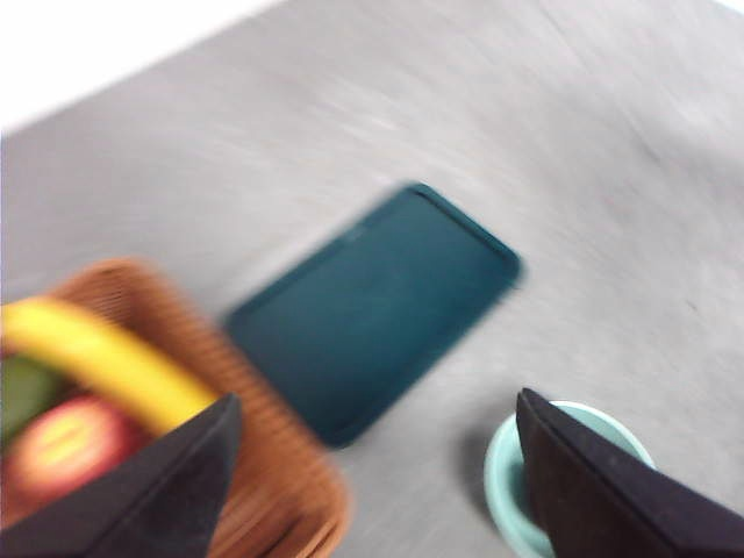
> The banana at pixel <107, 359> won't move. To reach it, does the brown woven wicker basket at pixel <287, 500> go up or down in the image?
up
> right or left: where does the red-yellow apple at pixel <81, 438> have to go to get to the brown woven wicker basket at pixel <287, 500>?
right
> Should the gripper move right or left so that it ends up farther from the banana at pixel <107, 359>?
right
> Moving forward 40 cm, would the gripper's fingertips stop short of the red-yellow apple at pixel <81, 438>? Answer yes or no.
No
